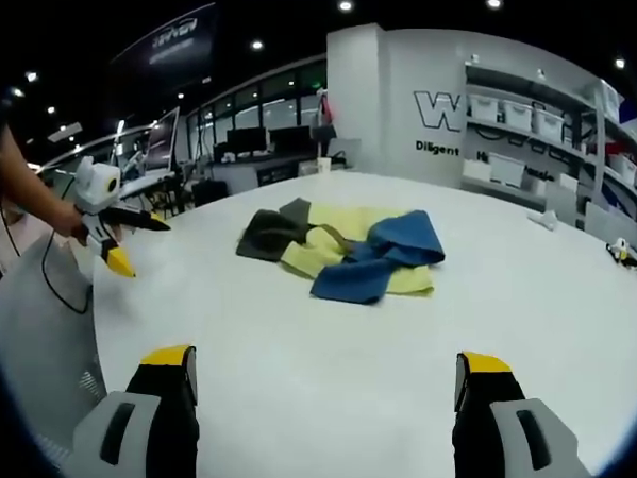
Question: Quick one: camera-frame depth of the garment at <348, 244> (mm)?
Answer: It's roughly 359 mm from the lens.

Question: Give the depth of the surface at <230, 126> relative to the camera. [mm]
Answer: 4652 mm from the camera.

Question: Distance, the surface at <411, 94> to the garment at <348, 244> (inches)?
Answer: It's about 103.9 in.

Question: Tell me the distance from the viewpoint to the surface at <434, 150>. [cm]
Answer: The surface at <434, 150> sits about 218.8 cm away.

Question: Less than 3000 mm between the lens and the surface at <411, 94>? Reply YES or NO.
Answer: YES

